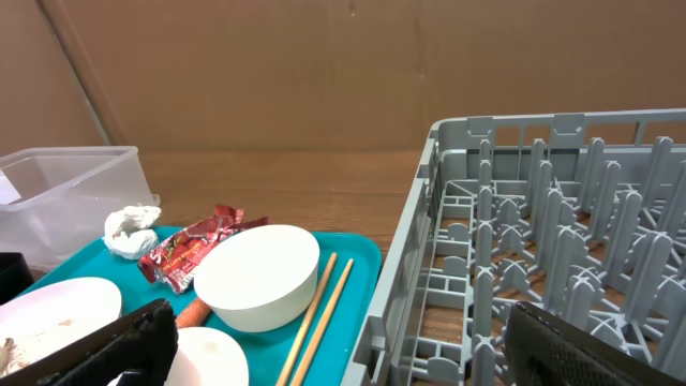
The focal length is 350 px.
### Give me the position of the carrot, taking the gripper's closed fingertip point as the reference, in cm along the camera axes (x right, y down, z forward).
(-13.7, 8.2, 22.4)

